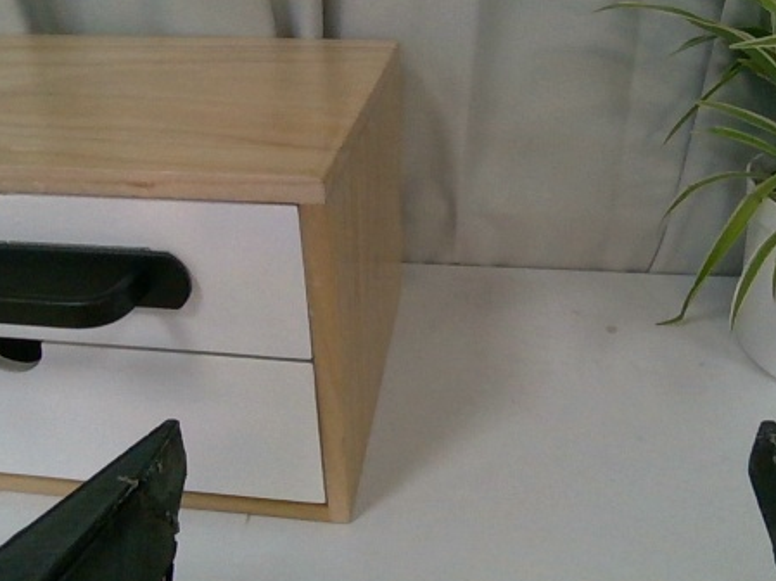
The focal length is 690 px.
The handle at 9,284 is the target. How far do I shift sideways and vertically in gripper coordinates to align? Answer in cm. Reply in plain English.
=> The alignment correction needed for the handle at 9,284 in the gripper's frame is 17.4 cm left and 7.6 cm down.
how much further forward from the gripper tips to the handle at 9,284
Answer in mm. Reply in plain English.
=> The fingertips would draw even with the handle at 9,284 after a forward move of 175 mm.
